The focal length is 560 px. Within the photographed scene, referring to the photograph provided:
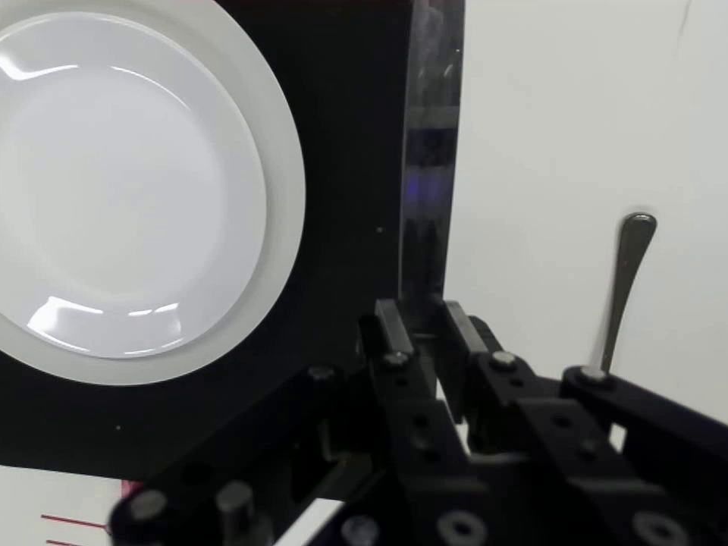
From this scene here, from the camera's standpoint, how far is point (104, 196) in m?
0.31

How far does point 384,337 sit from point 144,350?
0.731 feet

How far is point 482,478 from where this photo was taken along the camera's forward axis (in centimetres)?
9.1

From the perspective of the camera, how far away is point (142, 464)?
379mm

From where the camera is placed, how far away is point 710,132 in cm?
31.5

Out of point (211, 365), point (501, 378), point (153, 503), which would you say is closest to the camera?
point (153, 503)

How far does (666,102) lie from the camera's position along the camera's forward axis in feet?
1.01

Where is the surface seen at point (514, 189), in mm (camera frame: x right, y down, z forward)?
(85, -48, 322)

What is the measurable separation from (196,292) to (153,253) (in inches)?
1.34

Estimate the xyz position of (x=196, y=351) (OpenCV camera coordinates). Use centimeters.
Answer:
(-10.1, 4.7, 32.6)

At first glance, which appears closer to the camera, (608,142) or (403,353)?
(403,353)

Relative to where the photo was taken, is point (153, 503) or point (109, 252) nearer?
point (153, 503)

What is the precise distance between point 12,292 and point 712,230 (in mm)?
410

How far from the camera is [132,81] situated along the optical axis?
28.4 centimetres

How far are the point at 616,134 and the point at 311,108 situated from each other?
168mm

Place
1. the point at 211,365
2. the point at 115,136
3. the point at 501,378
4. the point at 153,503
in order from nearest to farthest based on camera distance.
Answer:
1. the point at 153,503
2. the point at 501,378
3. the point at 115,136
4. the point at 211,365

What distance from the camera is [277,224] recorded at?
11.79 inches

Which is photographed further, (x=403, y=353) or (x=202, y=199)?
(x=202, y=199)

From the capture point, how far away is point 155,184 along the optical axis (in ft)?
1.00

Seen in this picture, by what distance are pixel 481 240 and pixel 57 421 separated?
0.31 metres

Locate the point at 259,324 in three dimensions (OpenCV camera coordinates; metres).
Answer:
(-0.066, 0.032, 0.345)

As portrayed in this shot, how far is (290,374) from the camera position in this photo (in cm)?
35.7

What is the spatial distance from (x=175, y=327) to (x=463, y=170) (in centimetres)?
19.0
